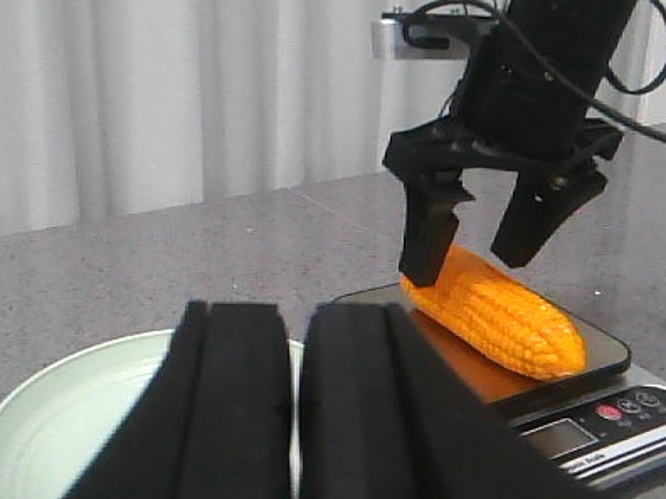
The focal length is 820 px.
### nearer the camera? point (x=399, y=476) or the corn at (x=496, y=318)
point (x=399, y=476)

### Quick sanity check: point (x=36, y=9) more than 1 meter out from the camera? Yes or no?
no

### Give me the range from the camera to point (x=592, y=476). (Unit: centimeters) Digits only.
40

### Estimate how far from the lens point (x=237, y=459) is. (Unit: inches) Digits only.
3

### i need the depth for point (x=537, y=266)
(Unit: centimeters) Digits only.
67

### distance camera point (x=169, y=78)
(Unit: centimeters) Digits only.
77

